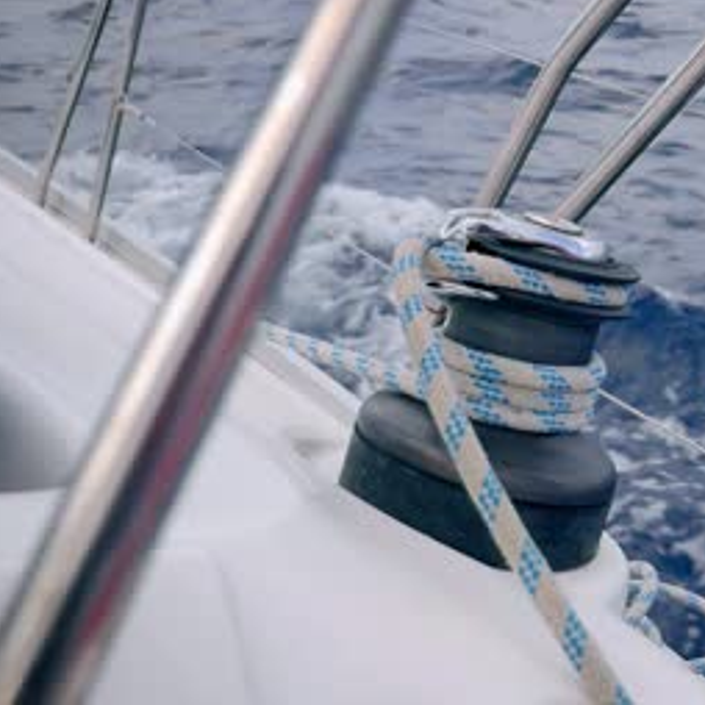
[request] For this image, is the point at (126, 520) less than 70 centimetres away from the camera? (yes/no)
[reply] yes
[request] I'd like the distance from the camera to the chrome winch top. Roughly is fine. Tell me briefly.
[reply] It's about 94 centimetres away.
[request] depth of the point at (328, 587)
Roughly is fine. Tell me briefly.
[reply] Roughly 89 centimetres from the viewpoint.
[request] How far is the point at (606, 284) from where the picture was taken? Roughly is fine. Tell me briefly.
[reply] About 94 centimetres from the camera.
